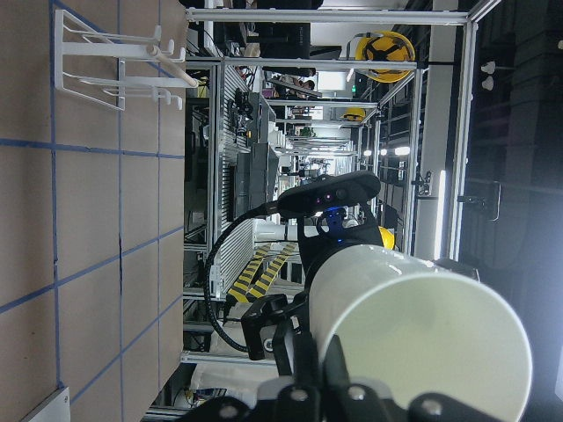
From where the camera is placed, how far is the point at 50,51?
0.67 m

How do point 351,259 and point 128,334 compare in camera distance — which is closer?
point 351,259

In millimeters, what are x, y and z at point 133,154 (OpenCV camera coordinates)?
(-370, -143, 1001)

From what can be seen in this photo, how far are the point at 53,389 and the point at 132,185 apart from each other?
47.5 cm

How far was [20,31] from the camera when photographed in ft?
1.97

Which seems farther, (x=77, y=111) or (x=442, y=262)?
(x=77, y=111)

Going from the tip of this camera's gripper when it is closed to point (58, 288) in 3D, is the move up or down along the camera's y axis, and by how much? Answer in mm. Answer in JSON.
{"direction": "down", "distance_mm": 78}

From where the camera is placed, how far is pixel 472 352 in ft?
0.56

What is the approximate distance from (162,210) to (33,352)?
0.60 m

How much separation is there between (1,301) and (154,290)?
601 millimetres

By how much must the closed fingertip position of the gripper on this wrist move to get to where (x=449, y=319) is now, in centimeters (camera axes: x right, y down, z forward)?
(6.0, -1.0, 1.9)

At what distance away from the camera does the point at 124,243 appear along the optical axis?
38.33 inches

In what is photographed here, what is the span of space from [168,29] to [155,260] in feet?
2.23

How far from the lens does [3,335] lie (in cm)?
59.4

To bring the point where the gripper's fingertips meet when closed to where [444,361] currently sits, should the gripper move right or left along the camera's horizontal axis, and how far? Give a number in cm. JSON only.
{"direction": "right", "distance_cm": 5.9}

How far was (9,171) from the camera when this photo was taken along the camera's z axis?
593 mm

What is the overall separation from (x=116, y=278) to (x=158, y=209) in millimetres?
289

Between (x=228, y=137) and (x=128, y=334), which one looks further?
(x=228, y=137)

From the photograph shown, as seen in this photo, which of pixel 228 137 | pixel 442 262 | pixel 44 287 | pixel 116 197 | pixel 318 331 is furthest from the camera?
pixel 228 137

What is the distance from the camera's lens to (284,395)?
4.47 inches

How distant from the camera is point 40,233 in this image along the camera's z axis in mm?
671

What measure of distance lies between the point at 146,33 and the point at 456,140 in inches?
43.76

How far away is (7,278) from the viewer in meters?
0.60

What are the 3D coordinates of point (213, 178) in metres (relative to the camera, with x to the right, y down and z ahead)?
(-0.346, -0.165, 1.994)

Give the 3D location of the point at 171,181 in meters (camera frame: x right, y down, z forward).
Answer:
(-0.353, -0.097, 1.276)

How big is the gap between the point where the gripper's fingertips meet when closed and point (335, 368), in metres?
0.03

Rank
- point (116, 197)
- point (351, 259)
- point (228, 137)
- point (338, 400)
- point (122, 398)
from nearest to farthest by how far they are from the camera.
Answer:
point (338, 400) < point (351, 259) < point (116, 197) < point (122, 398) < point (228, 137)
